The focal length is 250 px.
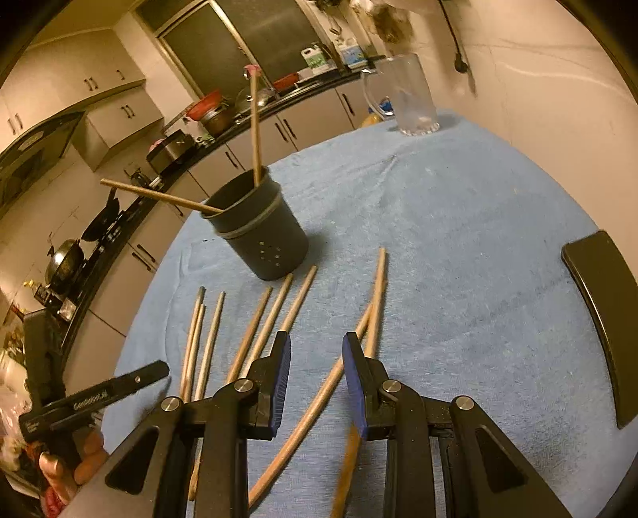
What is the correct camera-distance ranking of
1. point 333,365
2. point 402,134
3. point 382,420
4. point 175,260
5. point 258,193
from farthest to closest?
point 175,260
point 402,134
point 258,193
point 333,365
point 382,420

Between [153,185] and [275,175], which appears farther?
[153,185]

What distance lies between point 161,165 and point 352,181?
1.603 meters

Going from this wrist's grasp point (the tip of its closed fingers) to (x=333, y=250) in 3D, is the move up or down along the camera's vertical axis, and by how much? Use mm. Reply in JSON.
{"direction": "up", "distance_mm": 63}

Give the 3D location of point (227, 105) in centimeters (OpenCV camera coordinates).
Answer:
(-64.5, -127.0, 142.1)

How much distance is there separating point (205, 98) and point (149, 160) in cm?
59.3

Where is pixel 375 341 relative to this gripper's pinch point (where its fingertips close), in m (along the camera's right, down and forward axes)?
(0.043, 0.011, 0.040)

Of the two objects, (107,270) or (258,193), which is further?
(107,270)

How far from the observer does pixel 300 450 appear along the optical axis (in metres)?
0.139

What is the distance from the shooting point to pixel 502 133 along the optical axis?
0.374 m

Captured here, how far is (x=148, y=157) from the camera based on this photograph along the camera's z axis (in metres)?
1.256

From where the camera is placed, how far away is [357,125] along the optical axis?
1209mm

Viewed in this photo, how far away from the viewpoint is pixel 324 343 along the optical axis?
0.191m

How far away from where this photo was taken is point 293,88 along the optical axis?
4.524ft

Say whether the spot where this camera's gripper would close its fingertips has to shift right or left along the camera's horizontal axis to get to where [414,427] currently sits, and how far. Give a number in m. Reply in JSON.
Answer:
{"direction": "right", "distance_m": 0.028}

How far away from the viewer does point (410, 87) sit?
0.291m

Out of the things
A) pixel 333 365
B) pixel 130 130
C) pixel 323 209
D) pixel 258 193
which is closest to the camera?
pixel 333 365

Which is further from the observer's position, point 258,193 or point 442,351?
point 258,193

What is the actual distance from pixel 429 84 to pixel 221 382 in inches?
41.08

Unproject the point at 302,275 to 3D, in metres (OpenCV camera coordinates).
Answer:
(-0.012, 0.000, 0.254)

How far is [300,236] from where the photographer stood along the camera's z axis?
0.855 ft

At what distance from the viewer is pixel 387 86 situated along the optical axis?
0.310 meters

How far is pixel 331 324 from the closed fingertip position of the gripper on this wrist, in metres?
0.072

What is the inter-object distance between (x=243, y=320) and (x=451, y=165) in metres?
0.320

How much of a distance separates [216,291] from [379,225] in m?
0.218

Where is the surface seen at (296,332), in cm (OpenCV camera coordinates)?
(-1.6, 4.9, 21.0)

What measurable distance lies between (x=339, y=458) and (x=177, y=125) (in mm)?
2313
